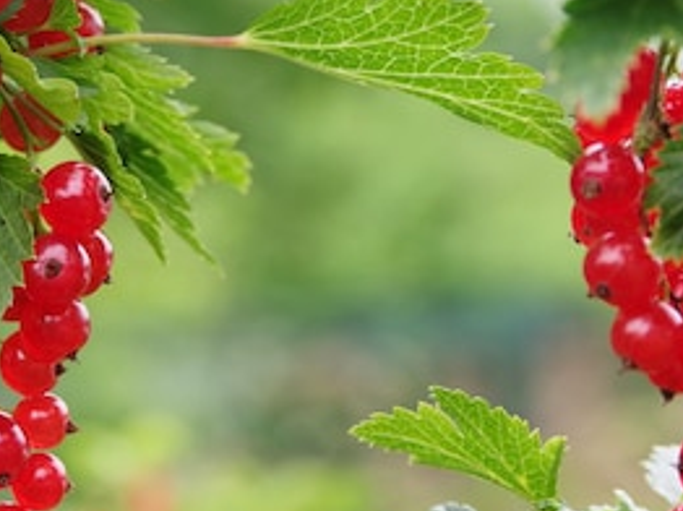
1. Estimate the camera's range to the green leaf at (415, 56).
344 mm
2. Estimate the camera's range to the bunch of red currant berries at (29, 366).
340 mm
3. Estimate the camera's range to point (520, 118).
337 mm
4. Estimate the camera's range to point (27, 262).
328 mm
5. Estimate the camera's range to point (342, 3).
350 mm
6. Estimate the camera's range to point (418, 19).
343 mm
